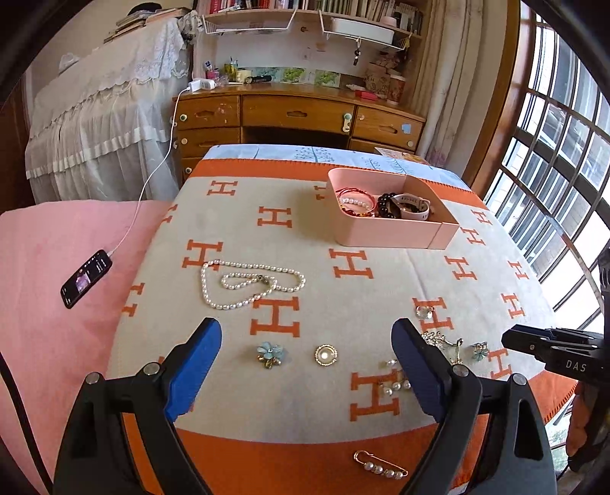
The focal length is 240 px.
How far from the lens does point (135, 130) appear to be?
761 millimetres

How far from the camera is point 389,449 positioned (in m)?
0.136

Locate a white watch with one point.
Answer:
[410,206]

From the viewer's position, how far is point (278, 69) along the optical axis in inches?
42.95

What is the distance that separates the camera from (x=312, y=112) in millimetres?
869

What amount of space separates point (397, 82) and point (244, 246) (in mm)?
1194

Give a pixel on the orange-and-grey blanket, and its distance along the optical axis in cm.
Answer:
(343, 289), 24.4 cm

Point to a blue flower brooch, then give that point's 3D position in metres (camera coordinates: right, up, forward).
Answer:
(270,354), at (-0.027, -0.077, 0.176)

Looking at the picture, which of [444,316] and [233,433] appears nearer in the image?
[233,433]

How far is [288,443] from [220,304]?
143mm

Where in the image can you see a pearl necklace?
[244,284]

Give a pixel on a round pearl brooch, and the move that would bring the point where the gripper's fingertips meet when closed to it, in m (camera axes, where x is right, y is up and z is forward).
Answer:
(326, 355), offset (0.020, -0.051, 0.063)

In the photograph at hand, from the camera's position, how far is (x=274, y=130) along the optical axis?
993mm

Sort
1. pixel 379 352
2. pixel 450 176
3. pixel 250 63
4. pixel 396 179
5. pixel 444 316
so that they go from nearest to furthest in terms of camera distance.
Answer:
pixel 379 352 < pixel 444 316 < pixel 396 179 < pixel 450 176 < pixel 250 63

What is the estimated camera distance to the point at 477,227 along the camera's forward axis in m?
0.365

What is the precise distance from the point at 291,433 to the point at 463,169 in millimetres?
1115

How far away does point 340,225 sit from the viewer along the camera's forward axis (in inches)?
10.74

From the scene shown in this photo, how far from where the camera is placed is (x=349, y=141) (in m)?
0.962

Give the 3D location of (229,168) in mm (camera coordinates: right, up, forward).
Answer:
(-138, 168, 401)

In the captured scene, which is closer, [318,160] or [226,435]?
[226,435]

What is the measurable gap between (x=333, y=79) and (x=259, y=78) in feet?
1.496

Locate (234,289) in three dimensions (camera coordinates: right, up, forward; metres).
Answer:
(-0.070, -0.032, 0.231)
